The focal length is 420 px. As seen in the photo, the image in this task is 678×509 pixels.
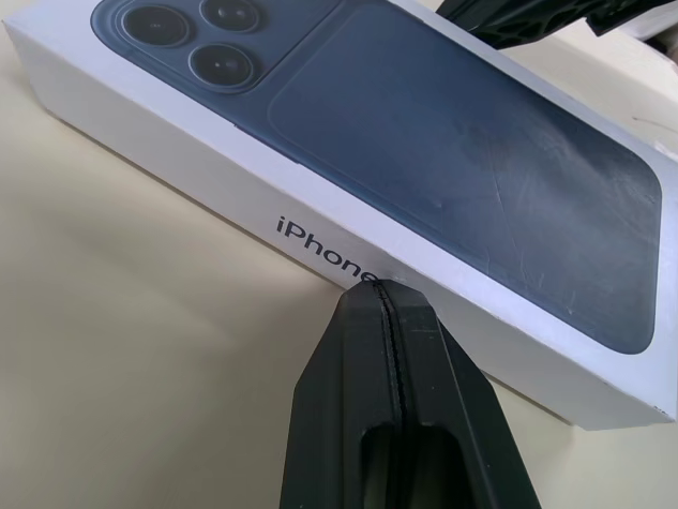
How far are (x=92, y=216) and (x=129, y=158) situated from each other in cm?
1.7

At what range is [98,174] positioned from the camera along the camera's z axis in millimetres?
106

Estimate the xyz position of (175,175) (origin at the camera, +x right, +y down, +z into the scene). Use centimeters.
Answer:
(-3.9, -1.9, 10.1)

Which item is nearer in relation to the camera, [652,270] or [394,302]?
[394,302]

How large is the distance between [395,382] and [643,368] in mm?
63

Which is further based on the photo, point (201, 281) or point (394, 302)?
point (201, 281)

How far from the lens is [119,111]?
91 millimetres

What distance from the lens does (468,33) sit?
0.140 metres

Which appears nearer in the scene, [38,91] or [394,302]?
[394,302]

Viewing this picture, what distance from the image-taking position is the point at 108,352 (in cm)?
8.6

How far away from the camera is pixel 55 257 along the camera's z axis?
92 millimetres

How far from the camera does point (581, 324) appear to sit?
0.091m

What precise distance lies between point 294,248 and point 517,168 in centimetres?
6.2

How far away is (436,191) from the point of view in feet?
0.323

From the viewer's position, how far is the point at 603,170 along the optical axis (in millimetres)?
122

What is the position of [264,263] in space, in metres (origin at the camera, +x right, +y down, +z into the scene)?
(-0.019, 0.002, 0.107)

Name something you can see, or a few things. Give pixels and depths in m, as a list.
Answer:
- glossy-topped cardboard lid (349, 138): 0.098 m

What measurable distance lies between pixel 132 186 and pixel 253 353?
52 mm
